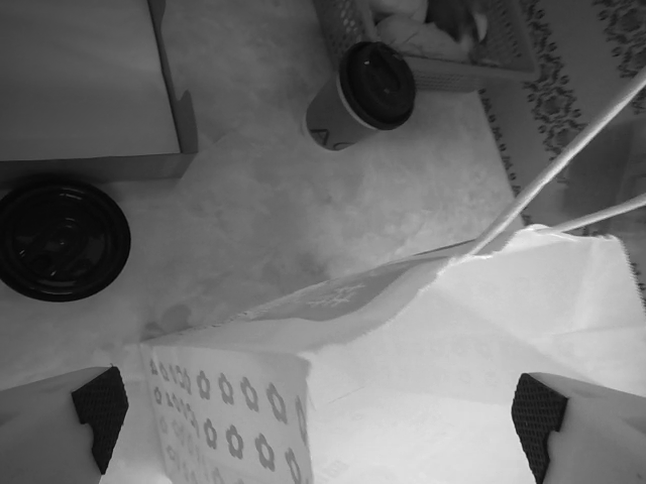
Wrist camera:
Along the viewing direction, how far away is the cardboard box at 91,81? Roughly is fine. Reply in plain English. The range from the camera to the cardboard box at 91,81 is 0.34 meters.
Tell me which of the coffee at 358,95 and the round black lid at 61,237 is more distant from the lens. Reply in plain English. Of the two, the coffee at 358,95 and the round black lid at 61,237, the farther is the coffee.
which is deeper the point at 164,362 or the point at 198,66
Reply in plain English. Depth comparison of the point at 164,362 and the point at 198,66: the farther is the point at 198,66.
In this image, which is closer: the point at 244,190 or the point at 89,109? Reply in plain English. For the point at 244,190 versus the point at 89,109, closer to the camera is the point at 89,109.
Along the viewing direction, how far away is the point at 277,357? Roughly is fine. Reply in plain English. Relative to the camera, the point at 277,357 sits at a depth of 0.12 meters.
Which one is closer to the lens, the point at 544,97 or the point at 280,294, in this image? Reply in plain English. Between the point at 544,97 and the point at 280,294, the one closer to the camera is the point at 280,294.
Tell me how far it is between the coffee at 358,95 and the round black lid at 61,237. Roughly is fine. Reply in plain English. The coffee at 358,95 and the round black lid at 61,237 sit about 0.28 meters from each other.
